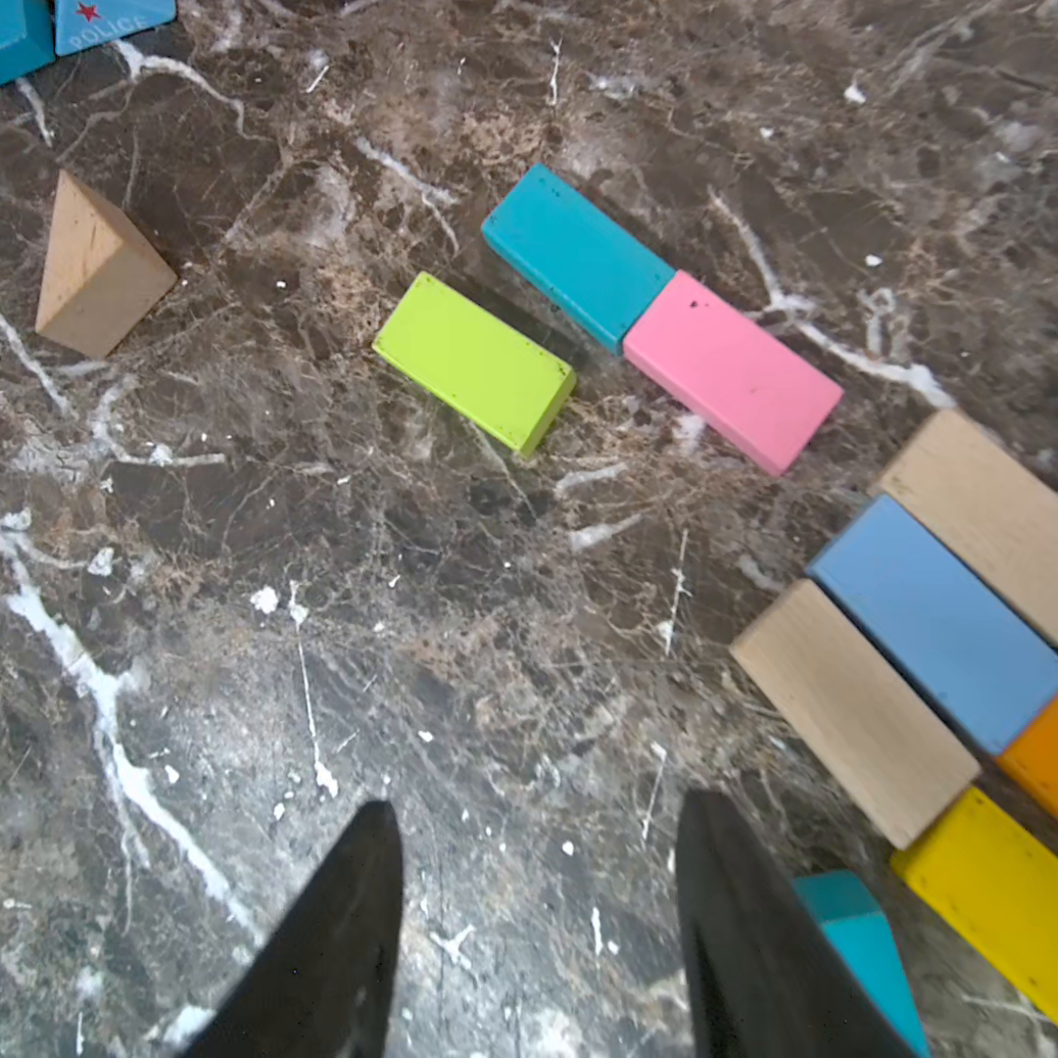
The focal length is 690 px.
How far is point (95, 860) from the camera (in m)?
0.22
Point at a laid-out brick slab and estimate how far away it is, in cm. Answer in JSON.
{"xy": [934, 617], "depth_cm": 18.3}
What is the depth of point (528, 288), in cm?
23.7
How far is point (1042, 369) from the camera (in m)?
0.21
